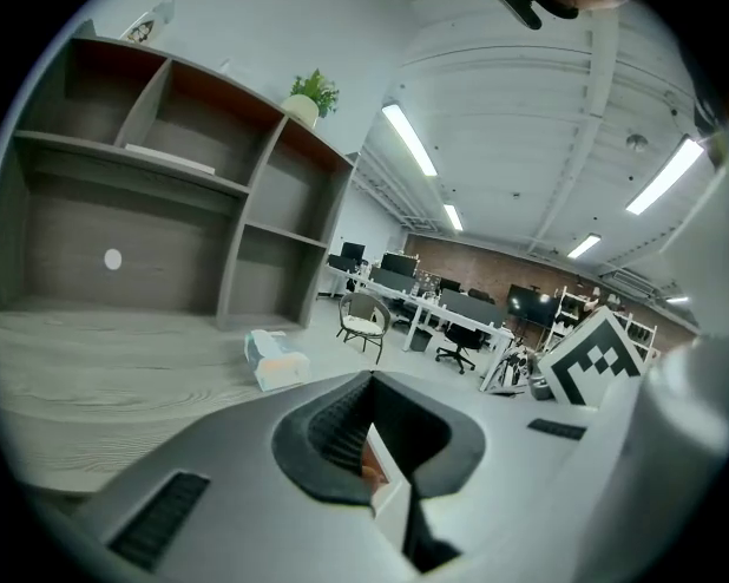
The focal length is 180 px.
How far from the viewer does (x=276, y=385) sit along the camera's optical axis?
26.4cm

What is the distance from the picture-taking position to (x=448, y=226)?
14.031ft

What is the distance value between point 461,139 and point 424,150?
24.80 inches

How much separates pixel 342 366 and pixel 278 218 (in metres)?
0.458

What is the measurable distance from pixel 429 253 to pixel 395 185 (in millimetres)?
2456

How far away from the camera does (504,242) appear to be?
12.264 ft

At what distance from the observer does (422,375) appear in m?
1.852

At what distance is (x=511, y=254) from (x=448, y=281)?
70.69 inches

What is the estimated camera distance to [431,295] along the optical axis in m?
2.429

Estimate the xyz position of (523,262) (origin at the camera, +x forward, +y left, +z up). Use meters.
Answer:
(3.556, -3.988, 0.703)

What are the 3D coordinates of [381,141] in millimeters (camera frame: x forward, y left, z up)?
(2103, -246, 2187)

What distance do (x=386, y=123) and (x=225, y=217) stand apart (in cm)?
247.4

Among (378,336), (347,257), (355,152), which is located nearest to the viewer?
(355,152)

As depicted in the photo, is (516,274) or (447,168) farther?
(516,274)

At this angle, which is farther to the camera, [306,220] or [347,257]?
[347,257]

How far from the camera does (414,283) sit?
2396 millimetres

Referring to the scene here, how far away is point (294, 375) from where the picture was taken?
0.287 meters

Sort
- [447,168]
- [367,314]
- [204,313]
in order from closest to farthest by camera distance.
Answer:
[204,313] → [367,314] → [447,168]

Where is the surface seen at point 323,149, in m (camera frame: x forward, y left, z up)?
(0.411, 0.115, 0.399)

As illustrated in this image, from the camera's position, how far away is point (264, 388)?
0.814 feet

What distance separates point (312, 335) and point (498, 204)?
376.1 cm

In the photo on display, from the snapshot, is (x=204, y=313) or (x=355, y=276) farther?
(x=355, y=276)

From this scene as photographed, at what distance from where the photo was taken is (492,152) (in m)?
1.584
